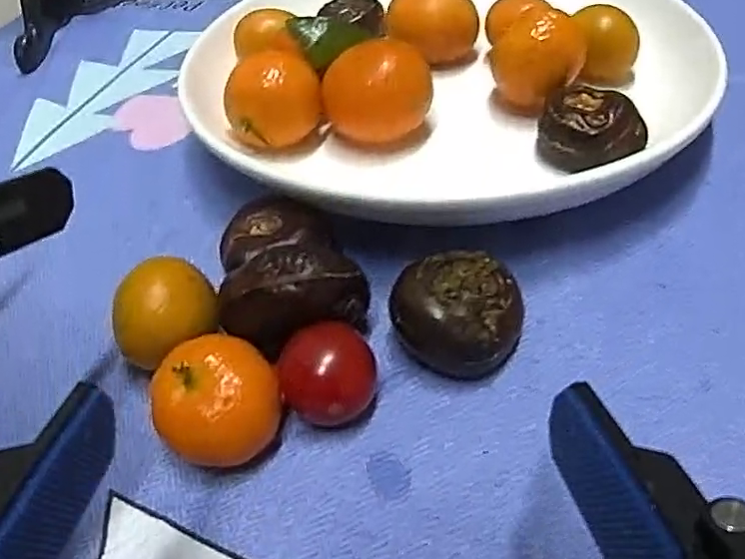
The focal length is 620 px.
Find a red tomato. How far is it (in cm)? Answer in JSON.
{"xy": [328, 373], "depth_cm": 16.2}
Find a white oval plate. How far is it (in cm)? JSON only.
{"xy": [677, 46], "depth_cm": 25.5}
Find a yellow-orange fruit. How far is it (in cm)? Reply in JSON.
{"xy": [166, 309], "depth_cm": 17.9}
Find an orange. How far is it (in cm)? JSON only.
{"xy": [215, 400], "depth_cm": 15.5}
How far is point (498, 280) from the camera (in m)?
0.177
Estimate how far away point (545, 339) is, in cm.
18.0
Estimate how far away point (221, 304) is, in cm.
18.0
